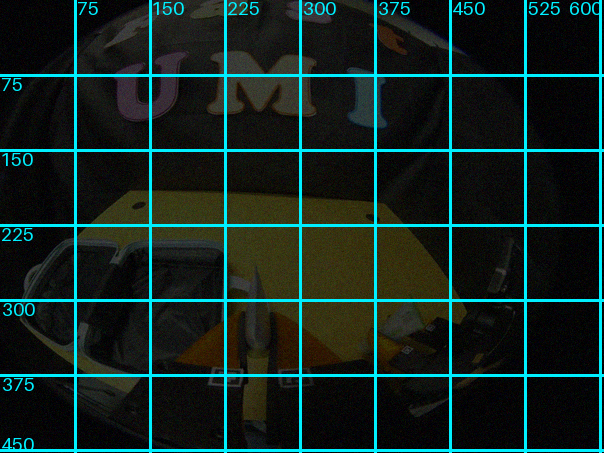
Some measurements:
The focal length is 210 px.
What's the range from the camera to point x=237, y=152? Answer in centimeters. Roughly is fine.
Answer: 60 cm
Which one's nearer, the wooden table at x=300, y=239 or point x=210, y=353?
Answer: point x=210, y=353
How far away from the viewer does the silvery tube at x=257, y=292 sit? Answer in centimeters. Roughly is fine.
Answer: 12 cm
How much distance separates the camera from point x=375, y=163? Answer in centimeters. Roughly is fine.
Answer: 71 cm
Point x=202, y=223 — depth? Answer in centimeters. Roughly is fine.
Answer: 52 cm
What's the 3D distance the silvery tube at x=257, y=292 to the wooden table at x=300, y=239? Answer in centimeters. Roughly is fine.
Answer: 42 cm
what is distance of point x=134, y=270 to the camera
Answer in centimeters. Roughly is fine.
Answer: 30 cm
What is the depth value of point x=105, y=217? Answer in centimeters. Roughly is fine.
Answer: 44 cm
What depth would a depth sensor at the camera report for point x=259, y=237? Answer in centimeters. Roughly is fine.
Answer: 51 cm
